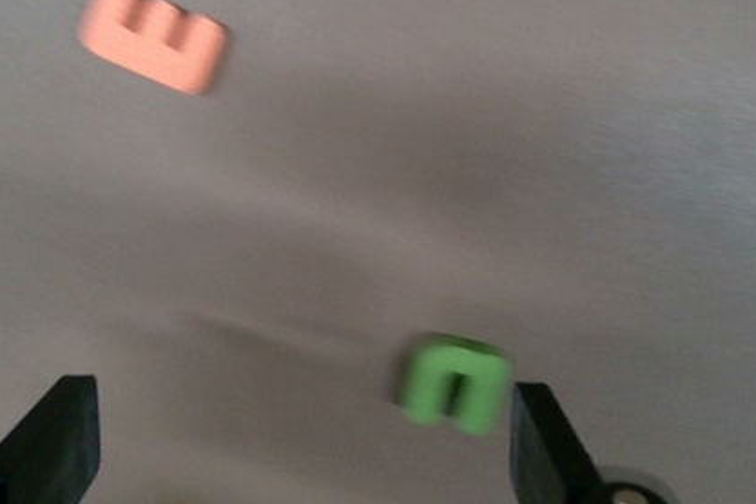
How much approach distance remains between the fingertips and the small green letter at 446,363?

That'd be 29 mm.

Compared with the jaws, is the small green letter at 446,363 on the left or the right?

Confirmed: right.

